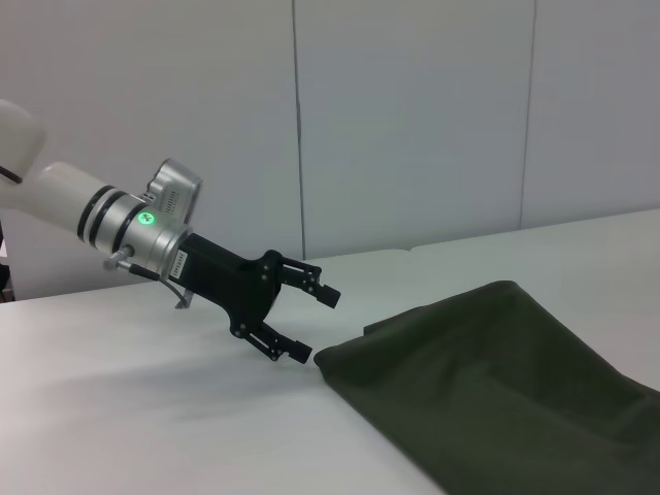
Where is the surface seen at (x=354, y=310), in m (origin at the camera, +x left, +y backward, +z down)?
(-0.021, -0.721, 0.072)

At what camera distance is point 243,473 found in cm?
44.0

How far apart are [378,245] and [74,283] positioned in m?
0.44

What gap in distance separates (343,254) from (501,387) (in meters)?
0.46

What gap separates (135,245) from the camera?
0.52 m

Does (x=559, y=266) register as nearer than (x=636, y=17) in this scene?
Yes

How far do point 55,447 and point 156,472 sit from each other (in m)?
0.09

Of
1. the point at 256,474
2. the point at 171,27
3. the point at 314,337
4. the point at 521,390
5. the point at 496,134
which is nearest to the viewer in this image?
the point at 256,474

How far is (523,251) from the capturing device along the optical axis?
36.63 inches

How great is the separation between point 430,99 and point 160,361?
555 mm

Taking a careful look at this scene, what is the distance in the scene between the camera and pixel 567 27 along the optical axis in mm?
974

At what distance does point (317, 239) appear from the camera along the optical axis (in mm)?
932

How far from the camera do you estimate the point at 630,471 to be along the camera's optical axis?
1.376 feet

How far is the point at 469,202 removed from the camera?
3.311 feet

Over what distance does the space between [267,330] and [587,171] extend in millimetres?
736

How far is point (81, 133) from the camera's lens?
78.0cm

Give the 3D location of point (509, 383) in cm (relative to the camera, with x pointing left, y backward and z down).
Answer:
(-14.8, -53.4, 11.4)

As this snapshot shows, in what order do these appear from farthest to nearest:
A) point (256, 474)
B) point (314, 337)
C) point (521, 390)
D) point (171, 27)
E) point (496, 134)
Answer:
point (496, 134) > point (171, 27) > point (314, 337) > point (521, 390) > point (256, 474)

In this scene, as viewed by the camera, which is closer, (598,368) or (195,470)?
(195,470)

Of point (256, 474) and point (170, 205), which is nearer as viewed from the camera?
point (256, 474)

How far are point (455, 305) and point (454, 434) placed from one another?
15.1 cm

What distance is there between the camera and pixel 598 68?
3.329 ft

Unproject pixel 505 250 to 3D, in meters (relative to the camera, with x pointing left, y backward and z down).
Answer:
(-0.253, -0.933, 0.002)
